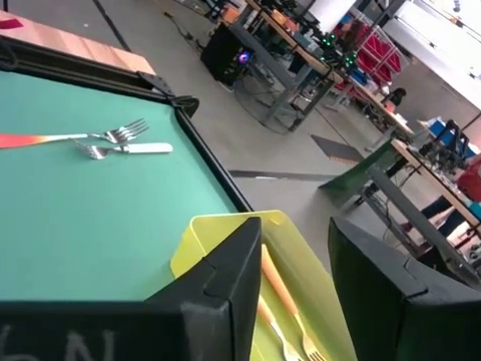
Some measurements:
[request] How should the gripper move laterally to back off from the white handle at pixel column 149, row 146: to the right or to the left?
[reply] Right
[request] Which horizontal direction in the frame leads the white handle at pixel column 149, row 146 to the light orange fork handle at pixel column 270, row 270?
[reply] Right
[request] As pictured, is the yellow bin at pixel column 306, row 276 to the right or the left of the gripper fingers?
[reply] Right
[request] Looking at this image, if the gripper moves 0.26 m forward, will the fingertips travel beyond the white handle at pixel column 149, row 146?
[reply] No
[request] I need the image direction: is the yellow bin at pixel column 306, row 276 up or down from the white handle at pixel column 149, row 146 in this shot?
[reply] Down
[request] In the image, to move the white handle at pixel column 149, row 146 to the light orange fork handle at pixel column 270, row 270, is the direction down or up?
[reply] Down
